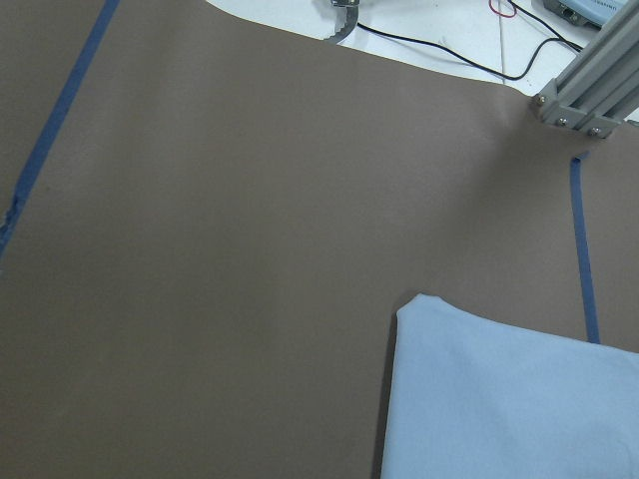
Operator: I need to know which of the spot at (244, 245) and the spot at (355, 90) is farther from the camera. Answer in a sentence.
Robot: I think the spot at (355, 90).
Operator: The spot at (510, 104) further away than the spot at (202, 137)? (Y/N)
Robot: Y.
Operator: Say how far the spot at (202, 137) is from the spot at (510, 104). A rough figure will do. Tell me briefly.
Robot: Around 0.27 metres, point to point.
